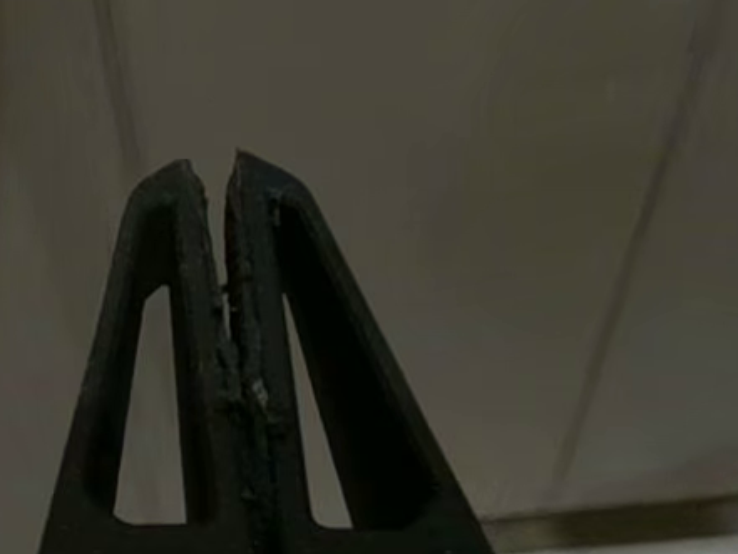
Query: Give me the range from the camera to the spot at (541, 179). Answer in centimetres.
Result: 70.9
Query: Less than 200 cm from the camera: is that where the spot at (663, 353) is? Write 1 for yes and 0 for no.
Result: 1
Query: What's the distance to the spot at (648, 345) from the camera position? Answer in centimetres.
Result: 87.9
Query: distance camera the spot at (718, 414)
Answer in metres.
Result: 0.975
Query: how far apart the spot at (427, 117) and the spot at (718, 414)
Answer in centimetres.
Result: 45.6
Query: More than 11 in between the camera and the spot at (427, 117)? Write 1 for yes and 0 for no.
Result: 1
